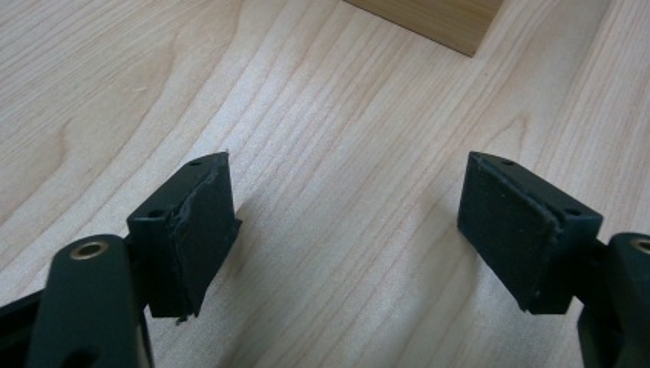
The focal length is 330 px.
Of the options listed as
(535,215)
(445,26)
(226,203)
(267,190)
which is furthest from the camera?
(445,26)

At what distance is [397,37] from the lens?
138 millimetres

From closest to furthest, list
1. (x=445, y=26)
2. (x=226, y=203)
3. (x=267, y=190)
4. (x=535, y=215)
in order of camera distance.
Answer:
(x=535, y=215), (x=226, y=203), (x=267, y=190), (x=445, y=26)

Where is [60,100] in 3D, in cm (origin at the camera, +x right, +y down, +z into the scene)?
(-9.8, -3.1, 12.2)

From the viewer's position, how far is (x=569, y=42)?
0.138 m

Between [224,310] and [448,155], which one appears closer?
[224,310]

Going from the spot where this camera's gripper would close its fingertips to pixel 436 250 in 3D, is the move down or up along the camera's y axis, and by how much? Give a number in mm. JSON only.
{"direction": "down", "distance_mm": 18}

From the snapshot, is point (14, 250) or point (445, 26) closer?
point (14, 250)

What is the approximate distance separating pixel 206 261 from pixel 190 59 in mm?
92

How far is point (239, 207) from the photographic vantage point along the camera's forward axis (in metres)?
0.105

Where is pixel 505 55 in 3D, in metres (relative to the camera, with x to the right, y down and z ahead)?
(0.073, -0.052, 0.134)

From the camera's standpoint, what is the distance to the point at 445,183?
109 mm

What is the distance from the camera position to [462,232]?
102 mm

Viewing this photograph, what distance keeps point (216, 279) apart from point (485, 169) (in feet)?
0.253

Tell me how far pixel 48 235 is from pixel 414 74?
0.445ft

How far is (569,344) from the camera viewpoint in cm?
8.9

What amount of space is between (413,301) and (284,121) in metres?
0.072

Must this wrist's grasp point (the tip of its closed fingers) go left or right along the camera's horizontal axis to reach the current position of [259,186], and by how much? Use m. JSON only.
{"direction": "left", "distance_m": 0.031}

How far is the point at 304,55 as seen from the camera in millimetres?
133

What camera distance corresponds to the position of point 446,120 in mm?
120

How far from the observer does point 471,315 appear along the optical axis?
0.301ft

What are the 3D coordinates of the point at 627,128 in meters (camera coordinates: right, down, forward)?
(0.109, -0.020, 0.119)

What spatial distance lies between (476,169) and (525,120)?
5.8 cm

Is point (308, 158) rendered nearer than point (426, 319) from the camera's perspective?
No

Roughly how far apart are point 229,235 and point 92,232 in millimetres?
44

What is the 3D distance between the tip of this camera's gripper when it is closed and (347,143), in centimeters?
1.7

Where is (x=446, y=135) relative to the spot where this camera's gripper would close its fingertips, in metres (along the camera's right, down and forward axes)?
(0.033, -0.019, 0.006)
